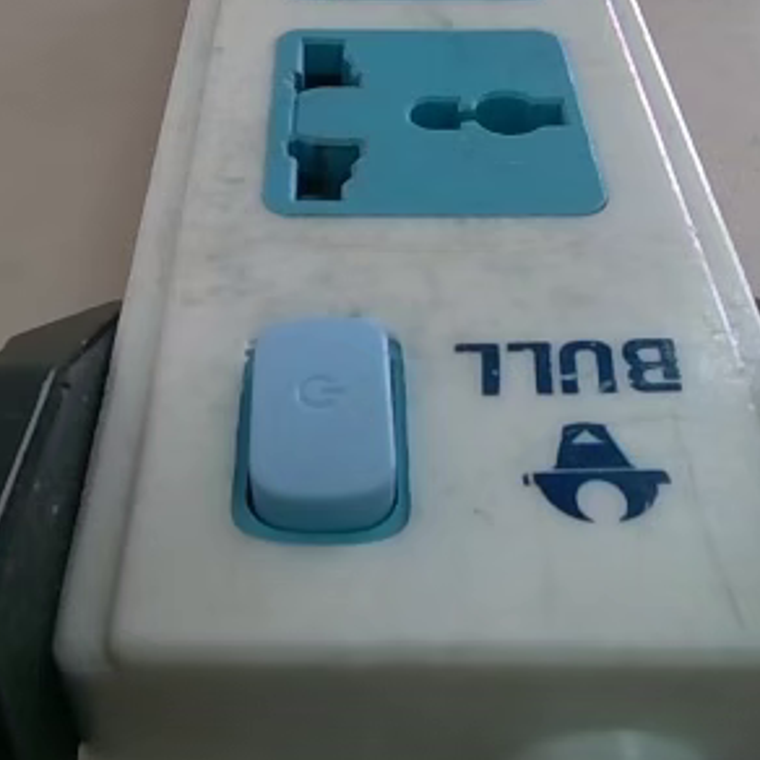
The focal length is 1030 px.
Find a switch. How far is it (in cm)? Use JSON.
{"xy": [324, 451], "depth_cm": 7.4}
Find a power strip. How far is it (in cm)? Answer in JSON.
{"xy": [464, 542], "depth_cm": 7.2}
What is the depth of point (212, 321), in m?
0.087
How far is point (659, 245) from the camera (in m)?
0.094
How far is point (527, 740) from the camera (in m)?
0.072
